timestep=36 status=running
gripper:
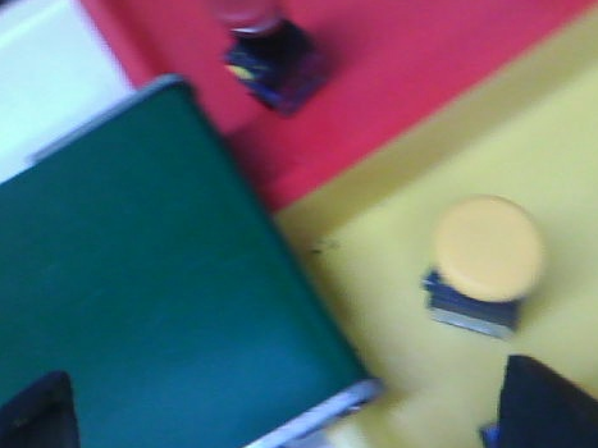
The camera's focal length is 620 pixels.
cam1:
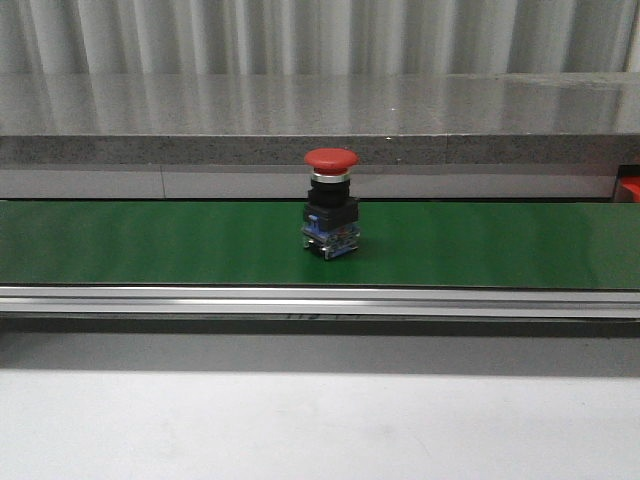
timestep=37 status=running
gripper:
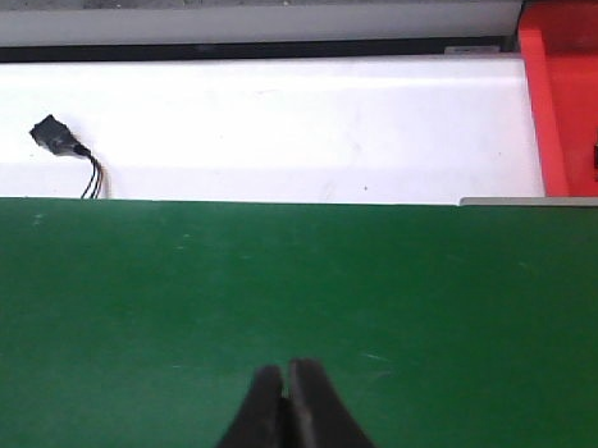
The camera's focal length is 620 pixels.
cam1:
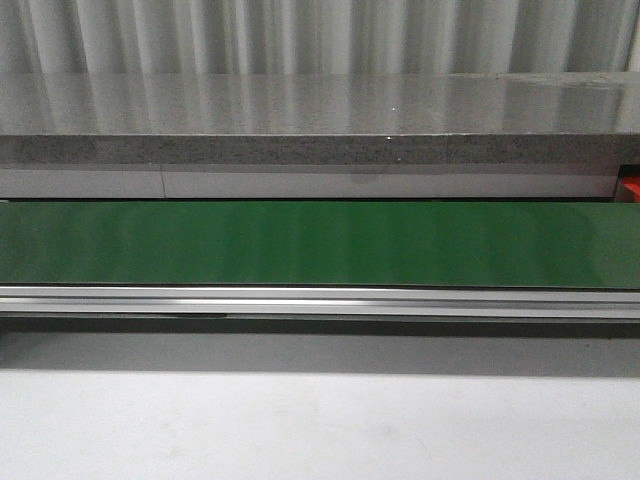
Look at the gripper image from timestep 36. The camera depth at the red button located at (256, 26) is 27.1 centimetres.
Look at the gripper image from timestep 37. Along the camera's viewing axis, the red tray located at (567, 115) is 40.9 centimetres out.
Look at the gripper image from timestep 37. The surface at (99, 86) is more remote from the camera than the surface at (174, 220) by 15.0 centimetres.
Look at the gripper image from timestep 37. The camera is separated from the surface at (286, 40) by 46.5 centimetres.
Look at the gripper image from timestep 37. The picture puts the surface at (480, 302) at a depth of 27.9 centimetres.
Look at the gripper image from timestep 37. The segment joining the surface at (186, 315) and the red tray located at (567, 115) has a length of 27.8 centimetres.
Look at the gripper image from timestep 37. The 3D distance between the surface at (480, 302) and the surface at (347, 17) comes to 24.2 centimetres.
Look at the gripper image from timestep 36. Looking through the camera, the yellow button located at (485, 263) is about 20.2 centimetres away.
